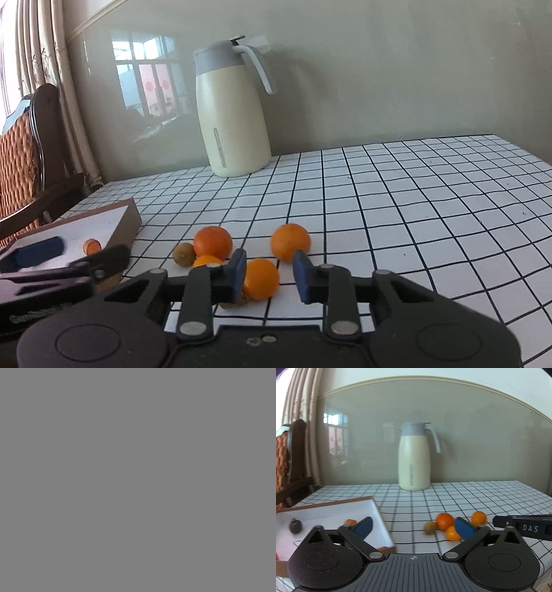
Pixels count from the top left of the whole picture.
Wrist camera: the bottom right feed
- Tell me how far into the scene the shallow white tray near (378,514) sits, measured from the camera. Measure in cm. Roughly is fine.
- 27 centimeters
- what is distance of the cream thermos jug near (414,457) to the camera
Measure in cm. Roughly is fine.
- 47 centimeters
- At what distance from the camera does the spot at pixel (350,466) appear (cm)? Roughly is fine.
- 61 centimeters
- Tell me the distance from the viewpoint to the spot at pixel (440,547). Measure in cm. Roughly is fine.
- 22 centimeters
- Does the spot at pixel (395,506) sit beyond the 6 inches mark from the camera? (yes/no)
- Yes
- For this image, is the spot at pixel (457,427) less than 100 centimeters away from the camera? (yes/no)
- Yes
